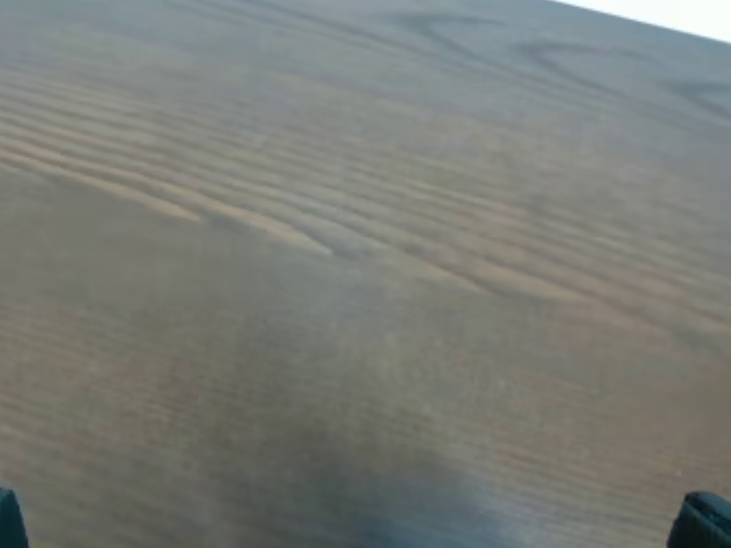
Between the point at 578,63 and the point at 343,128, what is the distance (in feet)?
0.67

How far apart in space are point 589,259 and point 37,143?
0.28 metres

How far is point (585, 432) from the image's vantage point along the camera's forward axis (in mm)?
278

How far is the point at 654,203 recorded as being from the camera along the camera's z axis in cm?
39.6

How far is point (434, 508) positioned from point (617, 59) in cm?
39.5

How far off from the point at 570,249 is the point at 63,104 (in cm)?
27.5

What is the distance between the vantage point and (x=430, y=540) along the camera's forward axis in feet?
0.78

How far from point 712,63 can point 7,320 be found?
516mm

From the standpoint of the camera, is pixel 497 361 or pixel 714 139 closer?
pixel 497 361

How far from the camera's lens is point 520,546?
0.789 ft

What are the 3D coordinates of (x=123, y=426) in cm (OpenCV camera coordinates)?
(-8.6, 5.4, 24.6)

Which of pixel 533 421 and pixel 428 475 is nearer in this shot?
pixel 428 475

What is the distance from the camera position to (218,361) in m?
0.27

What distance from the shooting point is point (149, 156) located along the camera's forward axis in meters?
0.35

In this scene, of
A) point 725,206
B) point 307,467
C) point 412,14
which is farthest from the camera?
point 412,14

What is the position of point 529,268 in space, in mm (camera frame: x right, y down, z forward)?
(78, -2, 340)

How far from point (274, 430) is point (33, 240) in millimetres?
139

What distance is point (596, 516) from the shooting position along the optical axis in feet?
0.83

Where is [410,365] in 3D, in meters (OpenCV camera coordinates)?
(0.018, 0.037, 0.287)

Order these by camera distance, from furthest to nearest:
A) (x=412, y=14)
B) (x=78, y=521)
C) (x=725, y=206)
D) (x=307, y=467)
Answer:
(x=412, y=14) > (x=725, y=206) > (x=307, y=467) > (x=78, y=521)

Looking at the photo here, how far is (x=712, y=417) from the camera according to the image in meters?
0.29

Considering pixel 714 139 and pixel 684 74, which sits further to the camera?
pixel 684 74

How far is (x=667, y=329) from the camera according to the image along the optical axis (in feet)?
1.08
